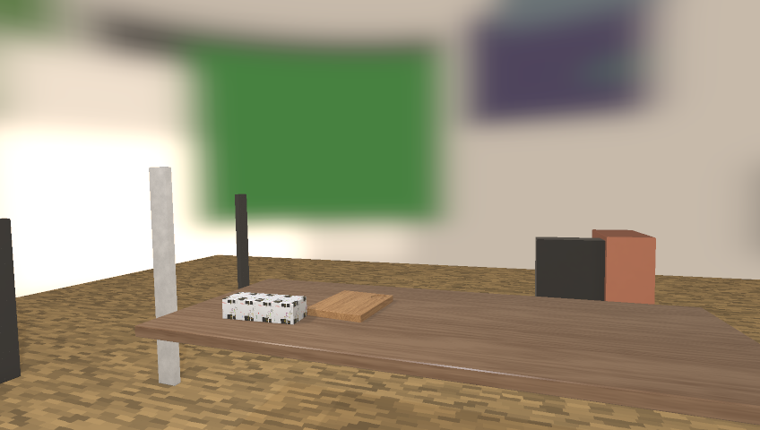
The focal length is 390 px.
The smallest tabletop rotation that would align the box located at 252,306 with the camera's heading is 74°.
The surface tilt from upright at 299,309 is 0°.
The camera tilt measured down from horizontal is 3°.
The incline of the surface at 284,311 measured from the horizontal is 90°.
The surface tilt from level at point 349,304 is 0°.
